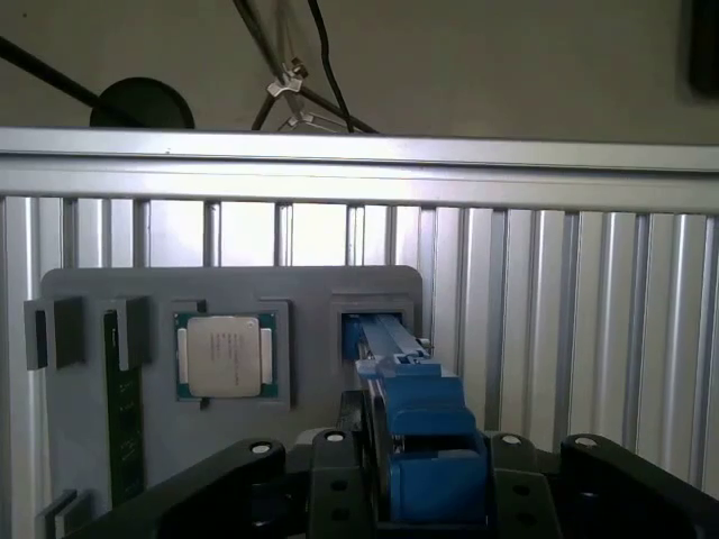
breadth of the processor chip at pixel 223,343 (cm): 4
